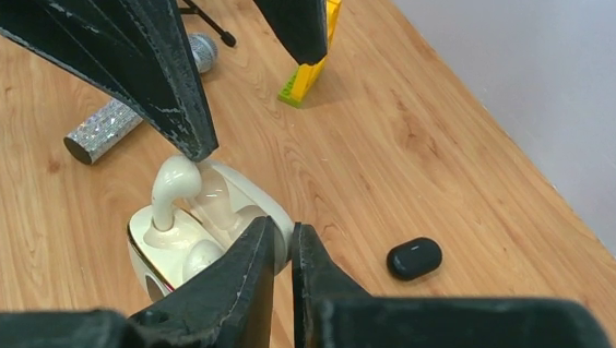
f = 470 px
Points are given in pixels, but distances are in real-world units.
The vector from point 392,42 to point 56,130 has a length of 0.52 m.
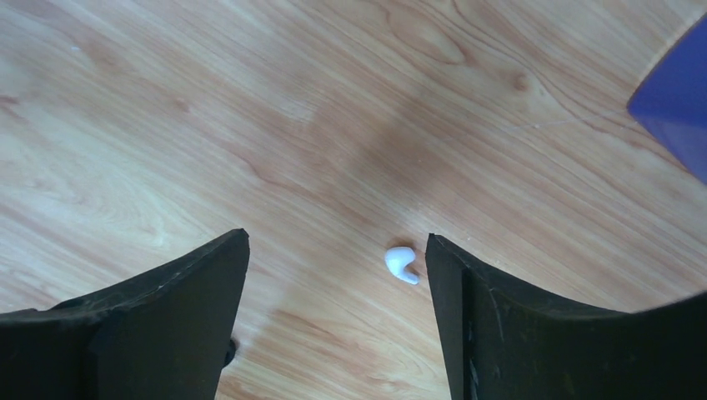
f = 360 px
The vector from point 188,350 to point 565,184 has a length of 0.20 m.
